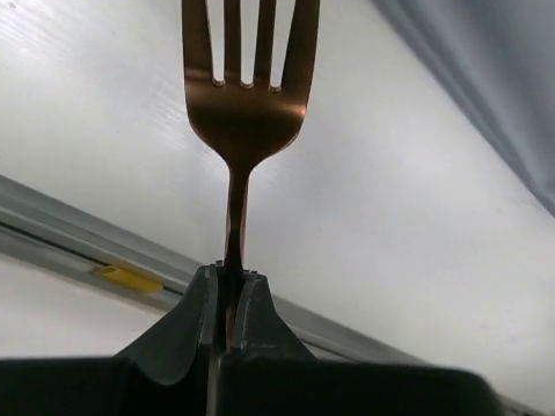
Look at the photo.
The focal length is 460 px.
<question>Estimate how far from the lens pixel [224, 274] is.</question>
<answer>I'd say 137 millimetres.</answer>
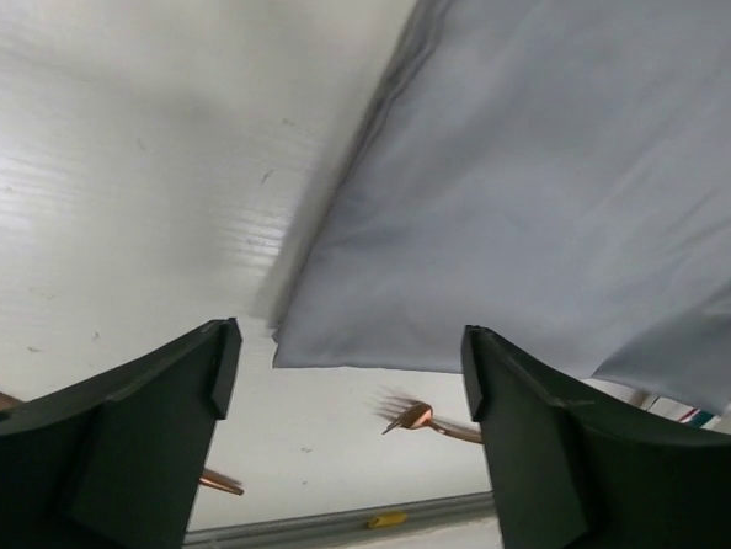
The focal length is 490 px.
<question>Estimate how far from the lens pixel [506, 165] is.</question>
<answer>I'd say 266 millimetres.</answer>
